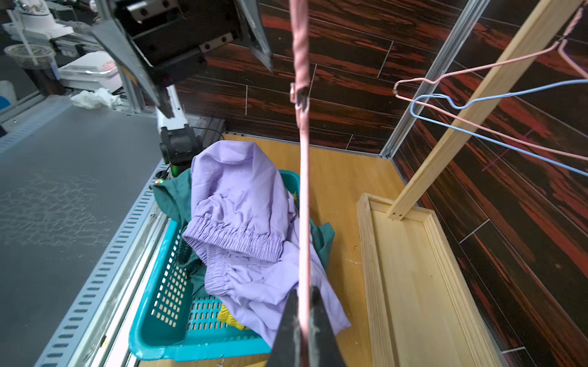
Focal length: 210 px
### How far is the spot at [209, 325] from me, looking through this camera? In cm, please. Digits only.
36.6

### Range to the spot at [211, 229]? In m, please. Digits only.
0.345

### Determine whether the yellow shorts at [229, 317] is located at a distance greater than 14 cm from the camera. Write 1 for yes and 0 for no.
1

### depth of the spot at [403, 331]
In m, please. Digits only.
0.432

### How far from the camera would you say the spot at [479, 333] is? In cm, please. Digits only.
42.4

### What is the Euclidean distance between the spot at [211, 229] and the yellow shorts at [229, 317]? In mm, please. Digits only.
138

